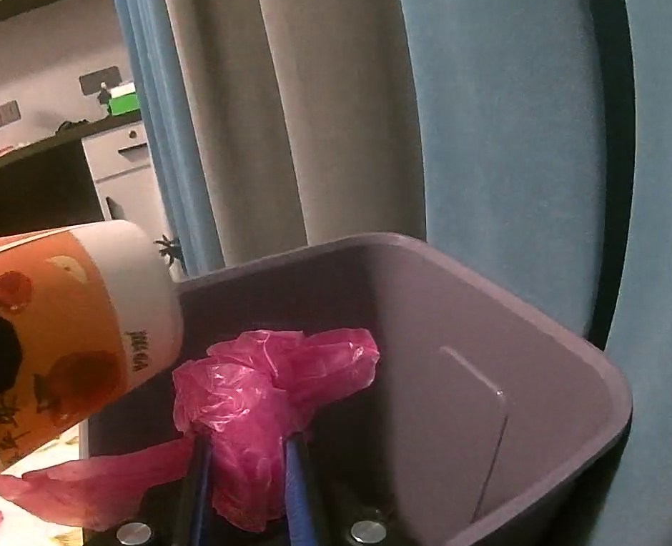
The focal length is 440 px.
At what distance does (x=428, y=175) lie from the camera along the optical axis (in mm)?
292

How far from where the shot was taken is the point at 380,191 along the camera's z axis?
33.8cm

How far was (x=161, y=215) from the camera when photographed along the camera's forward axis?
1371mm

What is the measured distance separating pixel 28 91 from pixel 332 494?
205.4cm

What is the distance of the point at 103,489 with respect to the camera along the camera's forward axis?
0.331ft

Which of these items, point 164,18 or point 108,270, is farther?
point 164,18

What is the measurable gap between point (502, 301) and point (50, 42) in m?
2.012

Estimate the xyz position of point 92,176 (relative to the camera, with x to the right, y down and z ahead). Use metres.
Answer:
(-0.750, -0.333, 1.232)

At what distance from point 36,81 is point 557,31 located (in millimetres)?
1998

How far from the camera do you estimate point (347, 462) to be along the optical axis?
41.6cm

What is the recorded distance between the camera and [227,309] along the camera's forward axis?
30.5 centimetres

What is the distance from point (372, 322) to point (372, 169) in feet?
0.405

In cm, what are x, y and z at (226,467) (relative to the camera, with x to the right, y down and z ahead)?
(-2.8, 5.1, 10.6)

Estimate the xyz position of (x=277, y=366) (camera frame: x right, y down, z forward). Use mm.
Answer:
(-18, 29, 134)

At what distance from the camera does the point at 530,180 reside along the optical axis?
0.212m

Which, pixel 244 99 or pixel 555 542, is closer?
pixel 555 542

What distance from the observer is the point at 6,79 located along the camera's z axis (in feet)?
4.510

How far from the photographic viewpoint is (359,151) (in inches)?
12.93

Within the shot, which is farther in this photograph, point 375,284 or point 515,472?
point 375,284

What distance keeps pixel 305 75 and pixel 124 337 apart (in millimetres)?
268

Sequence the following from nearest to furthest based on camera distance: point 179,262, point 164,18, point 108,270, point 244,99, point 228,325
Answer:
point 108,270 < point 228,325 < point 244,99 < point 164,18 < point 179,262

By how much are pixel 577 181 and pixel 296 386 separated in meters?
0.163

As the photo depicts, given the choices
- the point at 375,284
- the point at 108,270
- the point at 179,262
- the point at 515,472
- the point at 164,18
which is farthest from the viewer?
the point at 179,262
